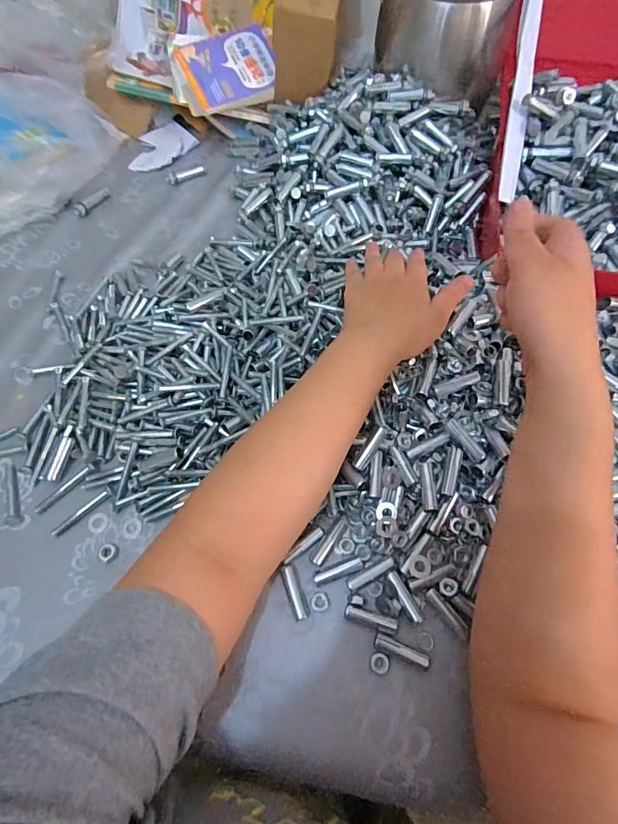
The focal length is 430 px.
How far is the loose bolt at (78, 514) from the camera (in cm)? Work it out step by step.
Edges: (52, 536), (110, 491)
Real size ~ 6.0 cm
Size in the image = sqrt((110 - 52)**2 + (536 - 491)**2) = 73 px
Distance = focal length * real size / size in the image = 430 * 6.0 / 73 = 35.3 cm
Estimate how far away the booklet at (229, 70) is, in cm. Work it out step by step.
Edges: (175, 83), (274, 58)
Real size ~ 13.7 cm
Size in the image = sqrt((274 - 175)**2 + (83 - 58)**2) = 102 px
Distance = focal length * real size / size in the image = 430 * 13.7 / 102 = 57.8 cm
